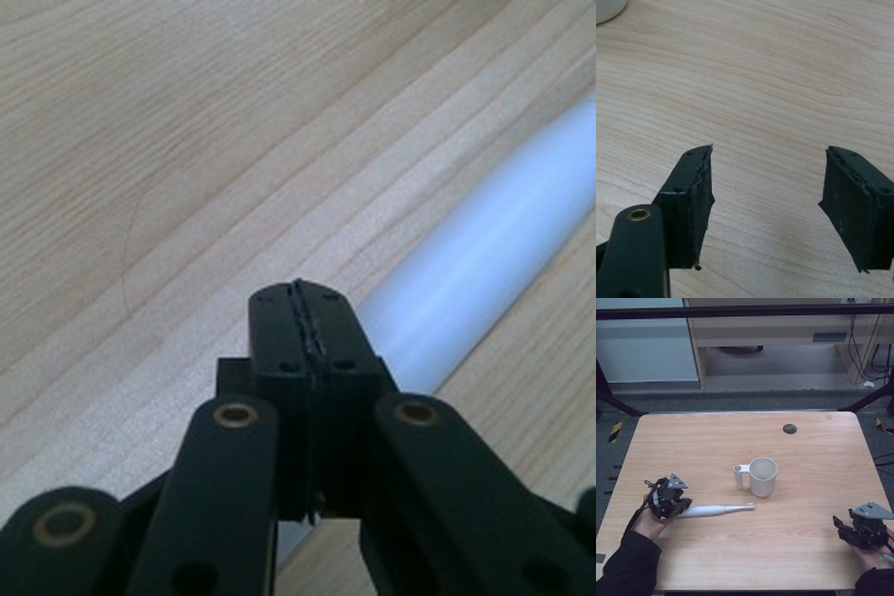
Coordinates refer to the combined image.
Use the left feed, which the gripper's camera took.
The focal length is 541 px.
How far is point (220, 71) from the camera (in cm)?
16.2
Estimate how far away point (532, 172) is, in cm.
14.1
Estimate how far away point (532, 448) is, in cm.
12.6
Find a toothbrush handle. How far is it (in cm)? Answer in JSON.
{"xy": [505, 234], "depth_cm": 13.4}
